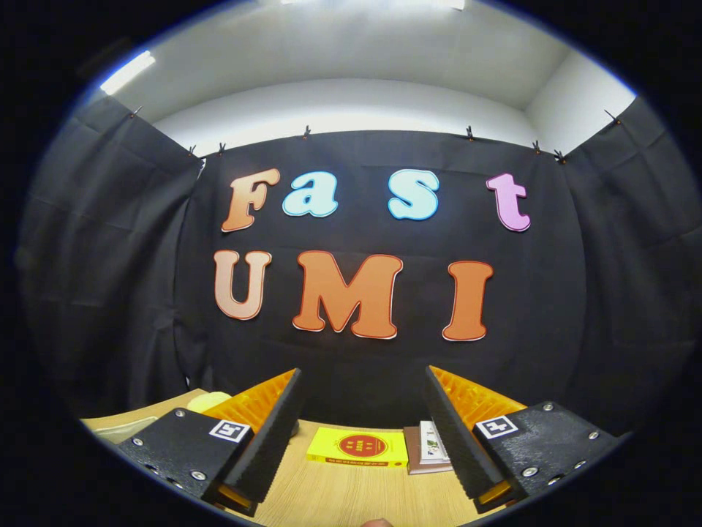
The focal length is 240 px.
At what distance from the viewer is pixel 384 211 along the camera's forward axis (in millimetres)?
842

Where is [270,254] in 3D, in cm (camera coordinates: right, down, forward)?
(-31.5, -4.3, 90.9)

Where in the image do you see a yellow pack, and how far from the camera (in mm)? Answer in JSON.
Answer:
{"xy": [358, 447], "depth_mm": 438}

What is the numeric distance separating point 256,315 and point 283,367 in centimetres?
25.1

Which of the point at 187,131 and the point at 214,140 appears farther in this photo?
the point at 187,131

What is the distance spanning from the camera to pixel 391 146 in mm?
915

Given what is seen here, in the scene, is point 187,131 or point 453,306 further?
point 187,131

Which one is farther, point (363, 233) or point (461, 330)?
point (363, 233)

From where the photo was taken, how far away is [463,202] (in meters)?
0.786

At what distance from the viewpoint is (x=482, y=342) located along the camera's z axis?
66.1 cm

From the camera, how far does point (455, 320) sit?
0.698 metres

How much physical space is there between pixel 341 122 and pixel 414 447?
1.853 m

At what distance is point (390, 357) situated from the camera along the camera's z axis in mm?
714

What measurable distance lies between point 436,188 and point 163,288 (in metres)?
1.349

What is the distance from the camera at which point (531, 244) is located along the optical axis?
69.5 centimetres

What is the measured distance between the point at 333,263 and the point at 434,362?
0.515 m

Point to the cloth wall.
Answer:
[106, 256]

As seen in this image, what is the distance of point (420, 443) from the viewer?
0.439 m

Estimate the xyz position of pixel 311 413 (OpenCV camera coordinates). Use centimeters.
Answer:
(-15.6, 62.8, 71.5)

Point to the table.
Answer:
[340, 498]
